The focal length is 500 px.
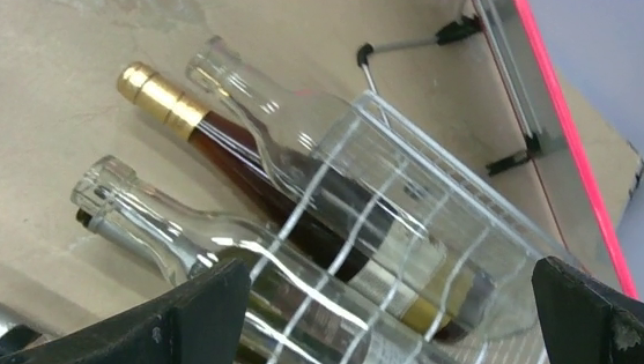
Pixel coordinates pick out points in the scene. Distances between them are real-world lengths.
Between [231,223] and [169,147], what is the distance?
16.4 cm

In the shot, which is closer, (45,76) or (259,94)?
(259,94)

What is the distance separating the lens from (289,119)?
0.297 meters

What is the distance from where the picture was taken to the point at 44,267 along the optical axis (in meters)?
0.374

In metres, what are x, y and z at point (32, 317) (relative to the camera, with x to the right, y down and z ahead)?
(-0.194, 0.093, 0.365)

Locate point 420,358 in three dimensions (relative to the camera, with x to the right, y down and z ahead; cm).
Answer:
(6.6, 11.8, 32.3)

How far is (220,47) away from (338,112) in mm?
78

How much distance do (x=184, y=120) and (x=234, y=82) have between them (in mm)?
103

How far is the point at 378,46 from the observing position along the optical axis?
0.507m

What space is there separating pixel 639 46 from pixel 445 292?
0.383 meters

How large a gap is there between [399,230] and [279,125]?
0.127 metres

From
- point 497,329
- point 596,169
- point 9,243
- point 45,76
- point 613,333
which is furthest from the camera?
point 596,169

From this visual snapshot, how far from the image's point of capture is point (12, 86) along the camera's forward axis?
397 mm

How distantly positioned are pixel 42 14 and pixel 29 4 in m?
0.011

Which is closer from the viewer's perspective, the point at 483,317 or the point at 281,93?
the point at 281,93

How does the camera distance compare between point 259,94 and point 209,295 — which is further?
point 259,94

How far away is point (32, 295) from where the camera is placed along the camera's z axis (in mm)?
368

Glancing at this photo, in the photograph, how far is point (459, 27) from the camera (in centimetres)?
51.6

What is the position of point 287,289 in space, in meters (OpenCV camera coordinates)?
(-0.020, 0.065, 0.306)

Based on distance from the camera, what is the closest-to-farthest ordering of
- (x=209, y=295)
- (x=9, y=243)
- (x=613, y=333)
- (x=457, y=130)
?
(x=613, y=333) → (x=209, y=295) → (x=9, y=243) → (x=457, y=130)

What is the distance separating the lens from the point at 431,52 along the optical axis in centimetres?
53.0

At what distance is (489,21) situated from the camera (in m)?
0.388

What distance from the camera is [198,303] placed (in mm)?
115
